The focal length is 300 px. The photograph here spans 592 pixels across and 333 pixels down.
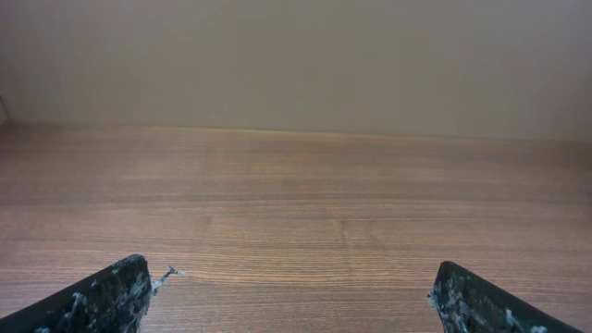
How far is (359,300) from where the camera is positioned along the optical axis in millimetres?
285

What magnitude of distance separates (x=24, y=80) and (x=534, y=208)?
898 mm

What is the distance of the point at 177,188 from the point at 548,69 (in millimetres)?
709

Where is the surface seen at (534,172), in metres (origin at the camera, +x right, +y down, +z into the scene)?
(0.423, 0.009, 0.528)

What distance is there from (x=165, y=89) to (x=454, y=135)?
60.4 centimetres

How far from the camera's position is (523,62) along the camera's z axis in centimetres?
56.7

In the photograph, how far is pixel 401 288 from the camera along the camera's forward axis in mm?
300

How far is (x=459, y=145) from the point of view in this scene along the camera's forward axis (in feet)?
2.00

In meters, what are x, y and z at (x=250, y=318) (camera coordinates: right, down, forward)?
(-0.041, 0.133, 0.263)

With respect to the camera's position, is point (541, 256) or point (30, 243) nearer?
point (30, 243)

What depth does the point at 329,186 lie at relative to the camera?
45.4 cm

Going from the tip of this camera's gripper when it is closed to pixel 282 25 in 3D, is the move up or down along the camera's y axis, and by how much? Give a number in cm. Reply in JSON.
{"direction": "up", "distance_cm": 28.4}

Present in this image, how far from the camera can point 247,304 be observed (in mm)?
275

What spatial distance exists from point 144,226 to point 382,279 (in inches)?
10.91

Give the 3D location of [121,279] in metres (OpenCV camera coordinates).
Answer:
(-0.047, 0.030, 0.080)

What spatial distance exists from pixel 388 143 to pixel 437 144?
0.10m

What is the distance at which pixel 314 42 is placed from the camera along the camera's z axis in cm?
54.2

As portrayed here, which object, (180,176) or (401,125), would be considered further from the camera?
(401,125)

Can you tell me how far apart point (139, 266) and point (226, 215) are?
0.30 meters

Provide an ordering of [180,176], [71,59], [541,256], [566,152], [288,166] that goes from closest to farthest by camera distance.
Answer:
[541,256]
[180,176]
[288,166]
[71,59]
[566,152]

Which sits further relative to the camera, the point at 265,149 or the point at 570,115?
the point at 570,115

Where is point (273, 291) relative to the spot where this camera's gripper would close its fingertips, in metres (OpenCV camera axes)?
(-0.021, 0.086, 0.193)

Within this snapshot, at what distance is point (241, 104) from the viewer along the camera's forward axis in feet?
1.97

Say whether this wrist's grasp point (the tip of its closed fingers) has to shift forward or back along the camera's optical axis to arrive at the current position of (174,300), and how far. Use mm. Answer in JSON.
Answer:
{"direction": "forward", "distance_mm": 179}

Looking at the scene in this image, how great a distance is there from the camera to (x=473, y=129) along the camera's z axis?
2.092 feet

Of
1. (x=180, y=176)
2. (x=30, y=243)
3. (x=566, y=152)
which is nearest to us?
(x=30, y=243)

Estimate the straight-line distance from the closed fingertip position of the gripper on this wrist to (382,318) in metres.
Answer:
0.22
